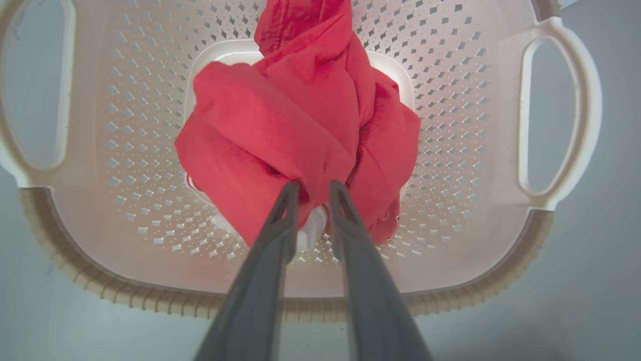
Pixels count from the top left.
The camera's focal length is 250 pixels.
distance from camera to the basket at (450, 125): 23 centimetres
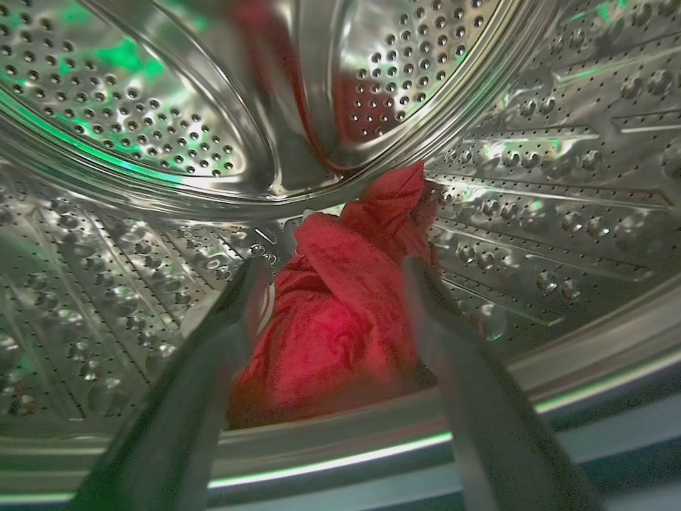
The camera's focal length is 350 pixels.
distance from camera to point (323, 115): 35 centimetres
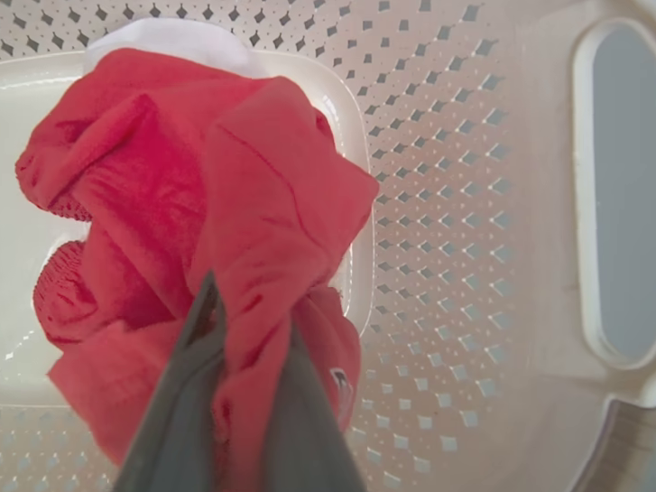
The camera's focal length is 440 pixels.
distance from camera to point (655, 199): 34 centimetres
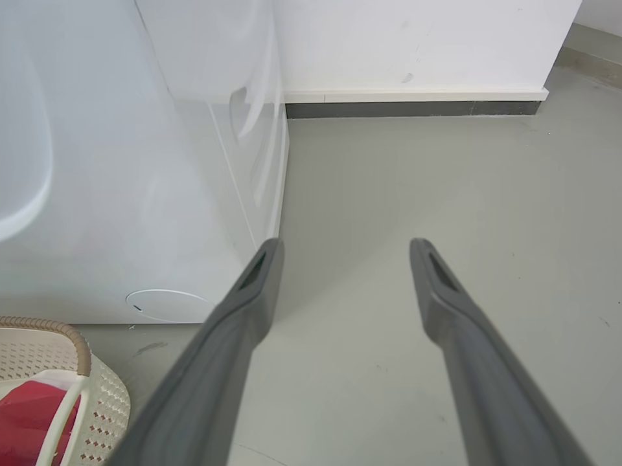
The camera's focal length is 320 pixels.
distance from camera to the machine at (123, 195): 28 centimetres
